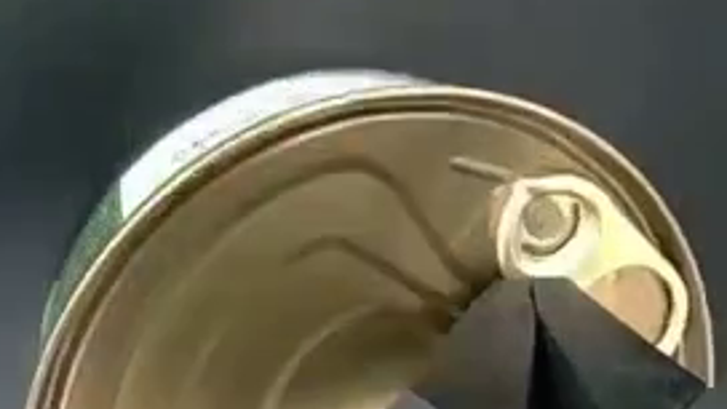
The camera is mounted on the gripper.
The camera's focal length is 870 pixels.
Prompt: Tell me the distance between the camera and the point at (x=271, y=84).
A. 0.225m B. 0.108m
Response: B. 0.108m

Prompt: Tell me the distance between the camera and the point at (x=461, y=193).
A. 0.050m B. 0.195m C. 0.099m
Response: C. 0.099m

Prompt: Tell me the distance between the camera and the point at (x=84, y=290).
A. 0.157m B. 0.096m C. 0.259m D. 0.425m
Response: B. 0.096m

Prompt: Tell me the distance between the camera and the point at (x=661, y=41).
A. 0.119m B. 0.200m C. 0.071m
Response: A. 0.119m

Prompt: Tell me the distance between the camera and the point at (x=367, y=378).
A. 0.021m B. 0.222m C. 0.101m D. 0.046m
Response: C. 0.101m

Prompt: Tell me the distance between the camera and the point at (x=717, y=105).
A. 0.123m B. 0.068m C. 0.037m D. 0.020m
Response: A. 0.123m

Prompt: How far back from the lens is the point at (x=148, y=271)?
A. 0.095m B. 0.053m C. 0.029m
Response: A. 0.095m

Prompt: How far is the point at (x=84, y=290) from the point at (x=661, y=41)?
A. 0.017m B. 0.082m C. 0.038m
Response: B. 0.082m

